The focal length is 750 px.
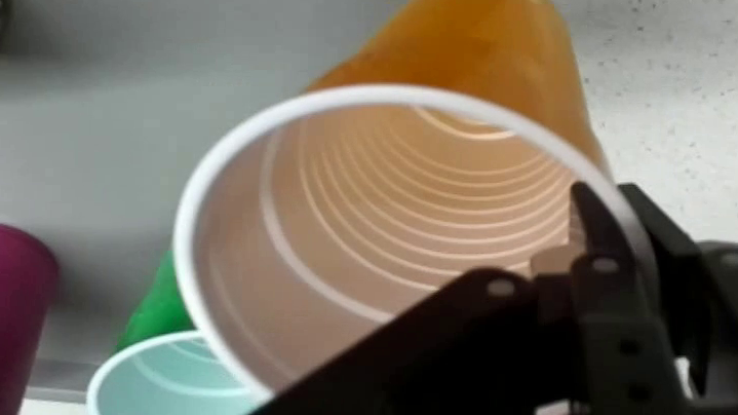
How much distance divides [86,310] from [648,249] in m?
0.377

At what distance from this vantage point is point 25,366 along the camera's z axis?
37.2 cm

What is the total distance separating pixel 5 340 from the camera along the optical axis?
1.186ft

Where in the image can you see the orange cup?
(482,32)

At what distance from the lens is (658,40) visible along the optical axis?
0.322m

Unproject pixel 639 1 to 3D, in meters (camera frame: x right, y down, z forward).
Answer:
(0.117, -0.089, 0.308)

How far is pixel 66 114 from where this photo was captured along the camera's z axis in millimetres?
351

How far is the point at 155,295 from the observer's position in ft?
0.988

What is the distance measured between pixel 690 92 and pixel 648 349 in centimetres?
28.7

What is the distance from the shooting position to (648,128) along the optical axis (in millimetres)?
356

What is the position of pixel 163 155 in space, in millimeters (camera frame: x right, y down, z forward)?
(-94, -25, 367)

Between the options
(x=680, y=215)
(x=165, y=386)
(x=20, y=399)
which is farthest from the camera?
(x=680, y=215)

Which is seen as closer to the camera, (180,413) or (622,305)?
(622,305)

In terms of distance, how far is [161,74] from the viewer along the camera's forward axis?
0.336 metres

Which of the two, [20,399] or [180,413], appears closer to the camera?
[180,413]

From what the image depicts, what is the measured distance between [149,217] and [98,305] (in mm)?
76

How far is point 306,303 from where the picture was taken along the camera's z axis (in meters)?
0.187

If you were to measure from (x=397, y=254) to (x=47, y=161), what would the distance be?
8.98 inches
